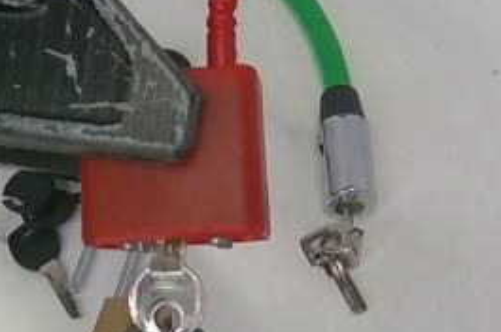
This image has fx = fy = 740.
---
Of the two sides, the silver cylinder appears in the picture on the right.
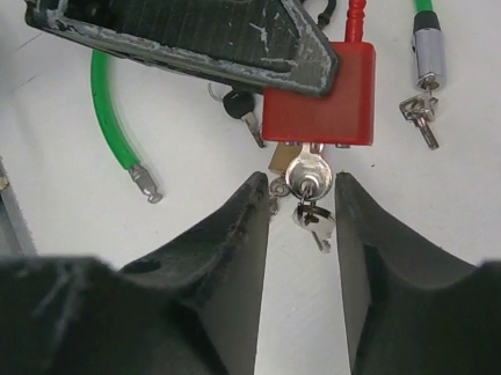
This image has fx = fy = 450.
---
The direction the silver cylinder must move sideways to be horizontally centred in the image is left.
